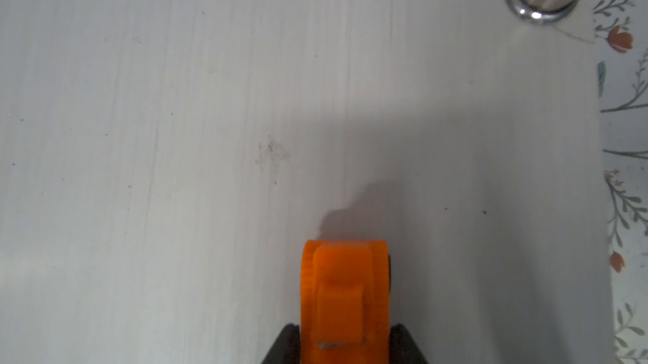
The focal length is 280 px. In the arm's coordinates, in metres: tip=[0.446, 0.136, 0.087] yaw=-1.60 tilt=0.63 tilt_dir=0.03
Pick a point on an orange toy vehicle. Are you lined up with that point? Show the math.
Orange toy vehicle: pixel (345, 304)
Spot straight below the gripper: (342, 340)
Offset right in the picture ≈ 0.002 m
Offset up in the picture ≈ 0.017 m
Picture right, in the arm's axes = (cos(yaw), sin(yaw)) = (cos(-1.60), sin(-1.60)) = (-0.029, -1.000)
Picture up, in the arm's axes = (-sin(yaw), cos(yaw)) = (1.000, -0.029)
Move = offset right × picture right + offset up × picture up = 0.002 × (-0.029, -1.000) + 0.017 × (1.000, -0.029) = (0.017, -0.002) m
Goal = tip + move = (0.446, 0.136) + (0.017, -0.002) = (0.463, 0.134) m
Length of the move = √(0.017² + (-0.002)²) = 0.017 m
Lined up (within 0.02 m)? 0.017 < 0.02, so yes
